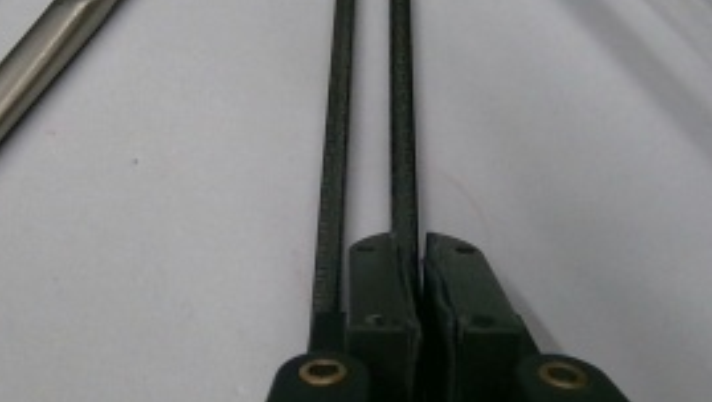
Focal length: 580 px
The surface at (250, 281) is how far from the camera? Answer in a sentence.
Answer:
Seen from the camera, the surface at (250, 281) lies at a depth of 11.5 cm.
Tell me the distance from the viewpoint to the surface at (456, 115). Answer in a sentence.
Answer:
The camera sees the surface at (456, 115) at a depth of 12.8 cm.
For this image, determine the depth of the surface at (9, 85). Answer in a sentence.
Answer:
The camera is separated from the surface at (9, 85) by 13.3 cm.
Not the pixel distance, the real one: how far is the surface at (398, 334) from the surface at (218, 144)? Answer in a sentence.
Answer:
The vector from the surface at (398, 334) to the surface at (218, 144) has a length of 7.4 cm.
